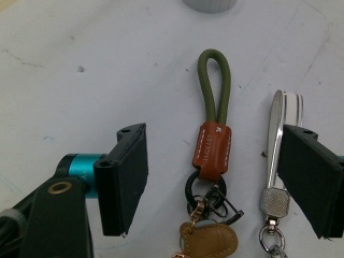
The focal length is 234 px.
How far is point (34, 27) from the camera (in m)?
0.194
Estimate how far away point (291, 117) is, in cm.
16.0
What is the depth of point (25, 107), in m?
0.167
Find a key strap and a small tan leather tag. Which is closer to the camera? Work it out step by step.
Key strap: at (213, 123), depth ≈ 16.2 cm
Small tan leather tag: at (208, 238), depth ≈ 13.9 cm
Compare the depths: 13.9 < 16.2
Closer: small tan leather tag
